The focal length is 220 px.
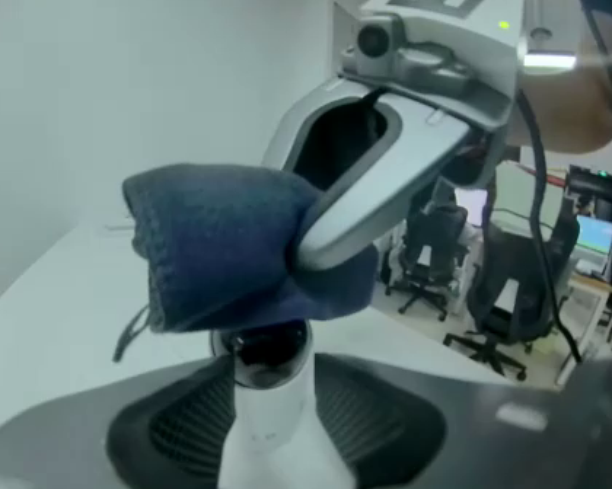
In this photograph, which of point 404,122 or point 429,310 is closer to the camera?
point 404,122

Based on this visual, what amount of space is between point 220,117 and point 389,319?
101.6 centimetres

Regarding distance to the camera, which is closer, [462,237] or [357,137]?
[357,137]

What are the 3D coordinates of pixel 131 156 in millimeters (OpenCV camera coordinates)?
(-662, -357, 653)

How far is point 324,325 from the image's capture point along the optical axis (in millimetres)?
290

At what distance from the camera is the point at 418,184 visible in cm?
10.5

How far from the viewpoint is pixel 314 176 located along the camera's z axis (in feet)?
0.447

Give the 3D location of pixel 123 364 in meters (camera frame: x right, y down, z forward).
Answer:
(-0.176, 0.122, 0.153)

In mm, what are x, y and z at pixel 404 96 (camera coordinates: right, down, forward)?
(62, -88, 116)

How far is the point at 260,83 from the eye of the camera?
3.097 feet

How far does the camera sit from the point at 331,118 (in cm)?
12.9

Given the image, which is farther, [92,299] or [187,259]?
[92,299]

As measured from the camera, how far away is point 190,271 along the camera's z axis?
65 millimetres

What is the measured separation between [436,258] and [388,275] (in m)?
0.544

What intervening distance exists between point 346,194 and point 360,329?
23.8 cm

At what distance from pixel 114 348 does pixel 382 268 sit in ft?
7.274

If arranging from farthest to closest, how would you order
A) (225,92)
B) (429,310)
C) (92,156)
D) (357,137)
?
(429,310), (225,92), (92,156), (357,137)

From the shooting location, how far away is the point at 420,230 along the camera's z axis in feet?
5.496

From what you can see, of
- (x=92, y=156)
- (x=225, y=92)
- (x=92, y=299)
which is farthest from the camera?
(x=225, y=92)

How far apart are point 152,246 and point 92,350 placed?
228 mm

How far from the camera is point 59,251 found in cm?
33.4

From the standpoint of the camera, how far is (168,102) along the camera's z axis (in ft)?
2.262

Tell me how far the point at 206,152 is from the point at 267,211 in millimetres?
971
